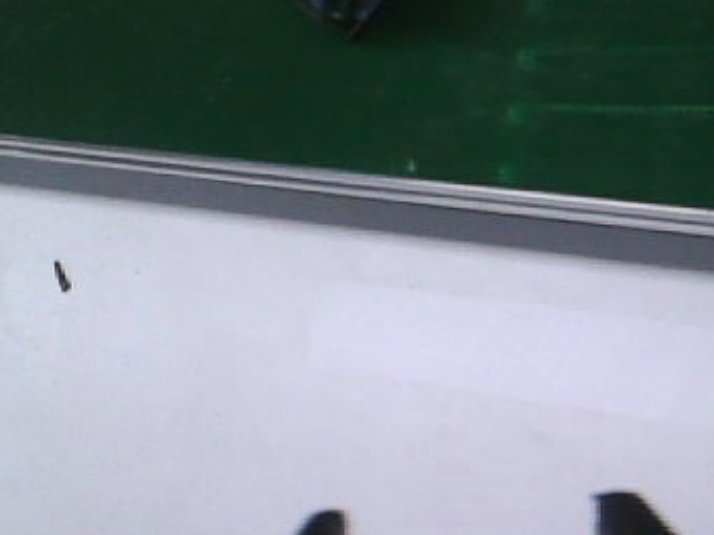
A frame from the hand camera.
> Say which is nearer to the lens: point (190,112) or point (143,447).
Point (190,112) is nearer.
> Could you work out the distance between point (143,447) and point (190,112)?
roughly 5.0in
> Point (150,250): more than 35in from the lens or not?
No
